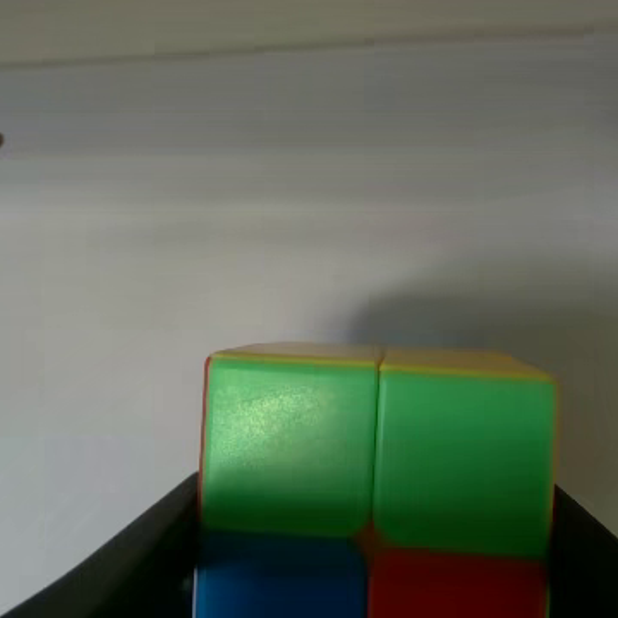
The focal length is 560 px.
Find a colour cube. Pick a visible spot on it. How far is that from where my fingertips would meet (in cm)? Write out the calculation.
Where the fingertips would meet: at (373, 487), depth ≈ 9.9 cm
Colour cube: at (375, 455), depth ≈ 8.0 cm
Ahead = object depth - fingertip depth = 8.0 - 9.9 = -1.9 cm
Right of the fingertips ≈ 0.0 cm
Down from the fingertips ≈ -1.0 cm
Straight-line distance = √(ahead² + right² + down²) = √((-1.9)² + 0.0² + (-1.0)²) = 2.1 cm
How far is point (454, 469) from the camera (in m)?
0.079
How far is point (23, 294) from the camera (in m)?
0.183
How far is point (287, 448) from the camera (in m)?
0.081
